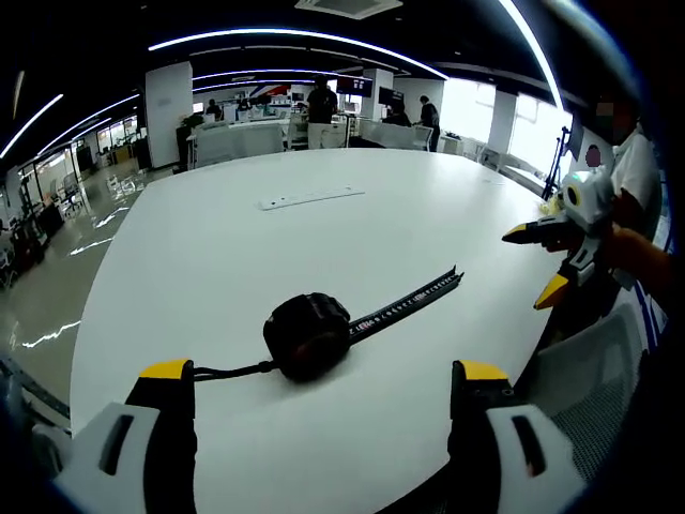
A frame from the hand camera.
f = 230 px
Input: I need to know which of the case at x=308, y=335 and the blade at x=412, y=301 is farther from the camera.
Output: the blade
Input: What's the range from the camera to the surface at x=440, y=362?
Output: 0.241 m
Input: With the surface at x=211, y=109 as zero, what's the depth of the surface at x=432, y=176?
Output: -3.235 m
